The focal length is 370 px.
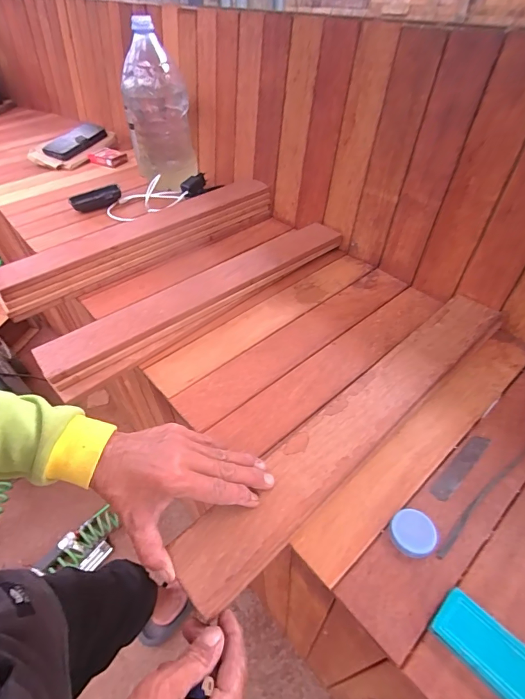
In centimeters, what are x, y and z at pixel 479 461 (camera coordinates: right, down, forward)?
(22.7, 11.7, 39.3)

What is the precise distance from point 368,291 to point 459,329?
0.503 feet

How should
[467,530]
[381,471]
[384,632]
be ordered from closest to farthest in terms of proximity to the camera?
[384,632], [467,530], [381,471]

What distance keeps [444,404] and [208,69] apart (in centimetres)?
80.5

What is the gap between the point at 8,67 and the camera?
1438 millimetres

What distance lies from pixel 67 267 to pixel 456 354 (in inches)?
22.59

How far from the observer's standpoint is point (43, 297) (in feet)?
1.890

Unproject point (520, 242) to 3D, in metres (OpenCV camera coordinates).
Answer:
(0.325, -0.134, 0.471)

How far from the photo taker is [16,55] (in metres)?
1.389

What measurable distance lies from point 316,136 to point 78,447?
61.0cm

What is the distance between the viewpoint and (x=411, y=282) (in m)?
0.610

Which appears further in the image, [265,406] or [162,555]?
[265,406]

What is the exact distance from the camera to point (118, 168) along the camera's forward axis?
3.284ft

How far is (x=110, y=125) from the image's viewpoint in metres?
1.246

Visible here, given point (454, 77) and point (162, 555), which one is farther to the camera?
point (454, 77)

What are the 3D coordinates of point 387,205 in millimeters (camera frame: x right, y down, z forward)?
(194, -223, 581)

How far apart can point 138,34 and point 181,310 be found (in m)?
0.582

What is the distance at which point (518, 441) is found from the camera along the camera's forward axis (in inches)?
16.09

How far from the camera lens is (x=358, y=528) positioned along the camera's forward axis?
1.155 ft

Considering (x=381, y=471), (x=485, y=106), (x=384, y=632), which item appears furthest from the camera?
(x=485, y=106)

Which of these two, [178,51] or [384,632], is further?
[178,51]

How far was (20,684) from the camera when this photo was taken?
1.014 ft

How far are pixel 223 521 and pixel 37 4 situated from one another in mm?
1722
